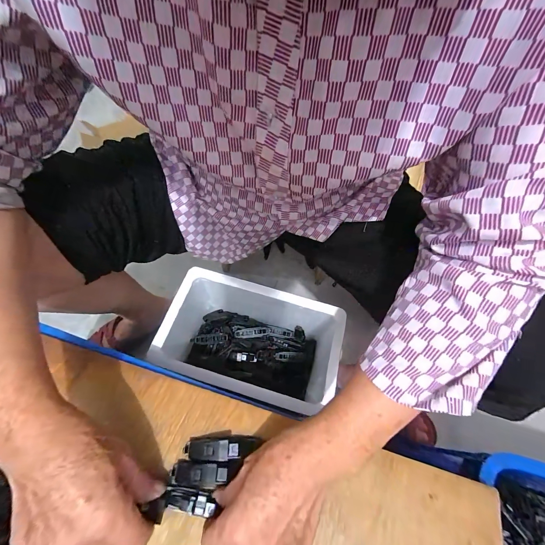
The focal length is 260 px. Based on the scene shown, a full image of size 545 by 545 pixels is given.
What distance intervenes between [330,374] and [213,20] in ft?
1.413

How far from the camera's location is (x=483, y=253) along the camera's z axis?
0.626 ft

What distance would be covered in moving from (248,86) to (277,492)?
30.2cm

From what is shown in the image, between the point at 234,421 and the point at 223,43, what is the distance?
0.335 meters

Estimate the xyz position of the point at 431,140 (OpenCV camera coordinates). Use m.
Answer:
(0.107, -0.089, 0.179)

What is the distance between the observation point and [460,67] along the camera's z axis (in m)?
0.152

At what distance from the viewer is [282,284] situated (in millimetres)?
739

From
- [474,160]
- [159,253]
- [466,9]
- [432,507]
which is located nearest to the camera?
[466,9]

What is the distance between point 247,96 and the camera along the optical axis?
191 mm

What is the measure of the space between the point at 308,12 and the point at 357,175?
104 mm

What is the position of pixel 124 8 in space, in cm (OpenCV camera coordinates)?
(-8.8, -15.8, 15.8)

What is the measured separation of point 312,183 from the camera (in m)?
0.223

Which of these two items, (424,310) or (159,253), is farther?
(159,253)

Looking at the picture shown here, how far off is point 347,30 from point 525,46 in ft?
0.289

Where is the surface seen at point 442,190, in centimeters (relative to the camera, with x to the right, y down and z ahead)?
(14.8, -7.1, 23.0)

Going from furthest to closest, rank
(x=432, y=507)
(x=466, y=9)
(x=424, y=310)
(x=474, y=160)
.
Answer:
(x=432, y=507), (x=424, y=310), (x=474, y=160), (x=466, y=9)

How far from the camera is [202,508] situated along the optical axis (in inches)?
9.83

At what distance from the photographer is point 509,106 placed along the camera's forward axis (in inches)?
5.77

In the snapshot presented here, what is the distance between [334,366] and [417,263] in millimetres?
242

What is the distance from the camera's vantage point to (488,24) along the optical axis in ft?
0.446

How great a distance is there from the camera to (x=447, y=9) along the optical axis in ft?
0.461

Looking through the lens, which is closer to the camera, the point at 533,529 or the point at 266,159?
the point at 266,159

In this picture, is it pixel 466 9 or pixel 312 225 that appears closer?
pixel 466 9
